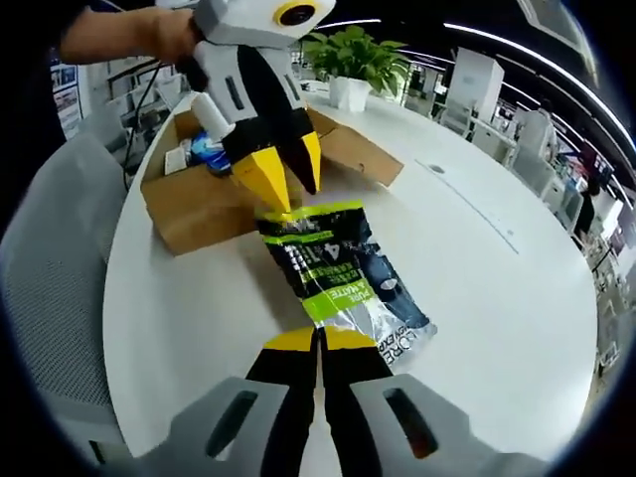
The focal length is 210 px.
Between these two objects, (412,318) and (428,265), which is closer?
(412,318)

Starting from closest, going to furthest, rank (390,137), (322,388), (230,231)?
(322,388), (230,231), (390,137)

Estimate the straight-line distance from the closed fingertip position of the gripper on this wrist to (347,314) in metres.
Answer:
0.02

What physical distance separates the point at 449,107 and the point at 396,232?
3352mm

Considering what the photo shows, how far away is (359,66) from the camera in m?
0.51

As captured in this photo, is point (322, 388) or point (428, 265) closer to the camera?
point (322, 388)

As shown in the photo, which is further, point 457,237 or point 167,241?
point 457,237

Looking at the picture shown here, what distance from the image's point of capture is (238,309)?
0.16m

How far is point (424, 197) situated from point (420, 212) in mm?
48

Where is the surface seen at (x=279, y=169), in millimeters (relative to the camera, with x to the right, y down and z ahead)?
(-25, -42, 128)

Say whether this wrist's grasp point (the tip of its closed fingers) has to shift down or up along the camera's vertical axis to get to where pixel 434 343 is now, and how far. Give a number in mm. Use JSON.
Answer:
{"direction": "down", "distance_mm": 42}

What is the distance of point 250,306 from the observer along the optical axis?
16.4cm

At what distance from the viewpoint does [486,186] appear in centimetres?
39.5

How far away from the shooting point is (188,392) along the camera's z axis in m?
0.10

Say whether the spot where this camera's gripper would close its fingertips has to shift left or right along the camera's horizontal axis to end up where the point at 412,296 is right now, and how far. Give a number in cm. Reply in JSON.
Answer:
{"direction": "right", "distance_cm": 8.0}

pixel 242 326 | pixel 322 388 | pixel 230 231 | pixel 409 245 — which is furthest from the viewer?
pixel 409 245

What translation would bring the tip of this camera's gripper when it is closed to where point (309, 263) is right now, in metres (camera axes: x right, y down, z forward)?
(-0.019, -0.033, 0.035)

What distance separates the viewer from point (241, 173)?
0.397 ft

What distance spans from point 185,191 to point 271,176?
3.35 inches

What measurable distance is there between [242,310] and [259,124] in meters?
0.14

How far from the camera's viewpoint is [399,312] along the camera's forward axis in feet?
0.53

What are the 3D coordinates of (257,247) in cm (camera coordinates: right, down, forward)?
(-6.3, 1.3, 20.8)

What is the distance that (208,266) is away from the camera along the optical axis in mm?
185

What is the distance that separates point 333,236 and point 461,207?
0.27m

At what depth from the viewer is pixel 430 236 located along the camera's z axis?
0.805 feet

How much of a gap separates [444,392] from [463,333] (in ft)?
0.21

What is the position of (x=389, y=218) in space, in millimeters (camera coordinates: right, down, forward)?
(90, -22, 260)
